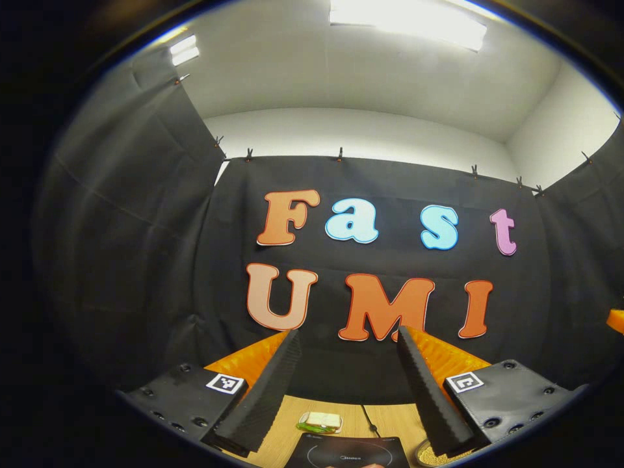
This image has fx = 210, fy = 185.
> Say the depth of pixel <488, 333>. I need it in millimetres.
That's 525 mm.
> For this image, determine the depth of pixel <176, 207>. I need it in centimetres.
Around 75.1 cm.
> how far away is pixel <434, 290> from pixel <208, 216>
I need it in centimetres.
Roughly 106.2 cm in a straight line.
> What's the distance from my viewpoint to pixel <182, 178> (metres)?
About 0.774 m.
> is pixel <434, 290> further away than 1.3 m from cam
no
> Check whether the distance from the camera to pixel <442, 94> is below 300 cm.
yes
